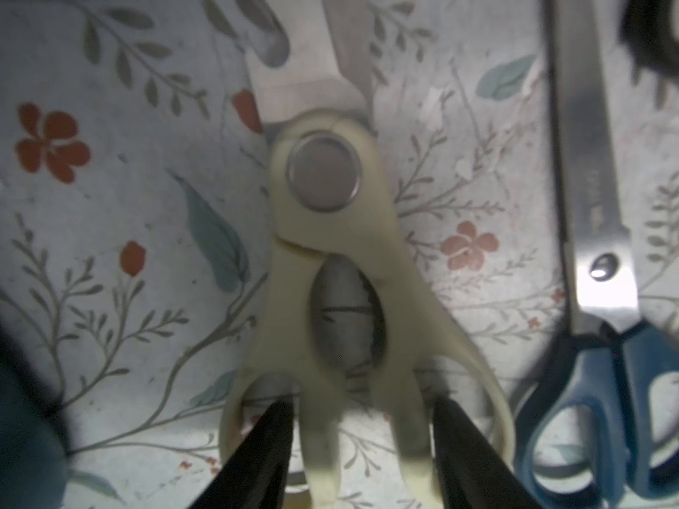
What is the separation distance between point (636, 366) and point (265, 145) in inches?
4.56

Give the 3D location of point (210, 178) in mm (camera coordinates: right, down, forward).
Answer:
(-31, -18, 73)

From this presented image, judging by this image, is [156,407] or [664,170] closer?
[664,170]

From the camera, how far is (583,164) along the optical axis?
0.064 metres

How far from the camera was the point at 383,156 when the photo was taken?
6.9cm

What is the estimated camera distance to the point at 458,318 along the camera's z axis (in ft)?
0.271

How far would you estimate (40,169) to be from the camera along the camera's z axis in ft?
0.244

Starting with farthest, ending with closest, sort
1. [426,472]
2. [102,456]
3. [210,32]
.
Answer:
[102,456] → [426,472] → [210,32]

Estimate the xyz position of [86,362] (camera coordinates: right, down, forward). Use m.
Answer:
(-0.077, 0.031, 0.093)

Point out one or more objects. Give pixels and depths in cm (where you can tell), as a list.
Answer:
- cream-handled shears (332, 247)
- dark blue-handled scissors (623, 396): 7.9 cm
- floral table (84, 264): 8.2 cm

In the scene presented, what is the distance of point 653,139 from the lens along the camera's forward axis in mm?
64

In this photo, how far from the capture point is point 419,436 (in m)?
0.082

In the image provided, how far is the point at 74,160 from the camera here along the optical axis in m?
0.073

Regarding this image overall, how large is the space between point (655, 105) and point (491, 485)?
3.53 inches

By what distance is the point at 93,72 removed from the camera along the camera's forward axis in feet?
0.218

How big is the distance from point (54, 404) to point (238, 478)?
7.8 centimetres

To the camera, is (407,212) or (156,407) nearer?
(407,212)

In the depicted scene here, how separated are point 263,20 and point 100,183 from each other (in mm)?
54
